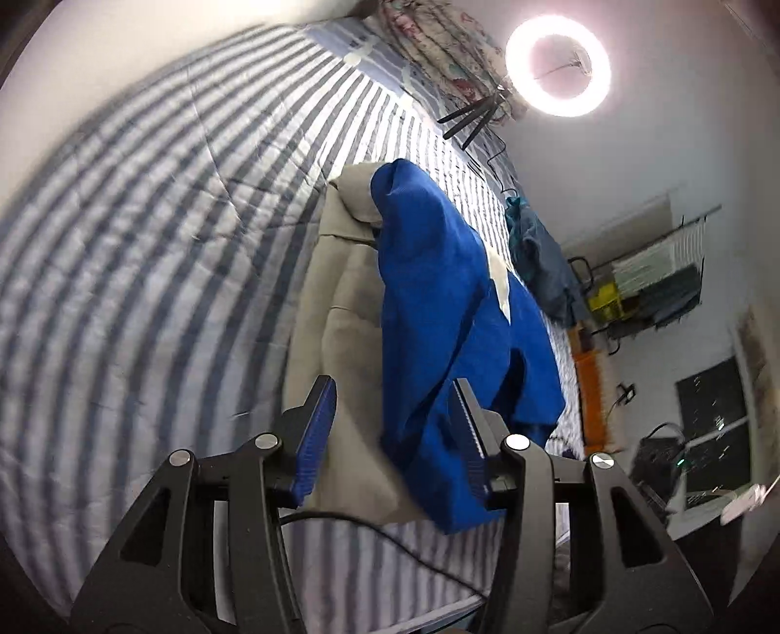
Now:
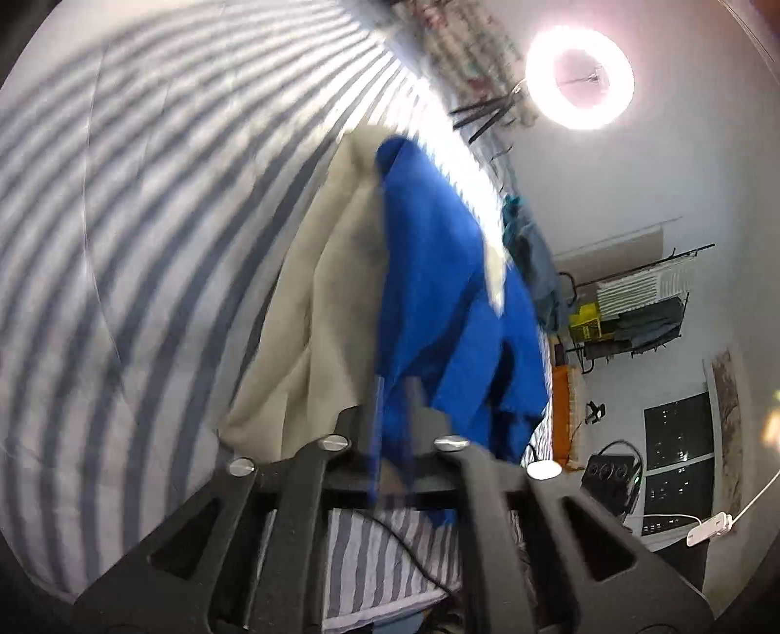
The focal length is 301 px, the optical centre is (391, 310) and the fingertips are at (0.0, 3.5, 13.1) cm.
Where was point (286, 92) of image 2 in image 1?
[267, 149]
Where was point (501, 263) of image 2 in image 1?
[505, 273]
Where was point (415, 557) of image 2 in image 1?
[434, 566]
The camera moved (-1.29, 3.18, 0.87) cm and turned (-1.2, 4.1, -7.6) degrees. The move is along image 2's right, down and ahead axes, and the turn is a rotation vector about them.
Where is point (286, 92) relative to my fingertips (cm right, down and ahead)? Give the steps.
Match in image 1: (267, 149)
Lens distortion: too large to triangulate
Depth by eye ≈ 20.3 cm
Right of the camera ≈ -9.3 cm
Down from the camera ≈ -19.3 cm
From the fingertips = (right, down, depth) - fingertips = (-9.3, -19.3, 20.3) - (0.0, 3.5, 13.1) = (-9.3, -22.8, 7.2) cm
Would the fingertips close on that exact spot? no
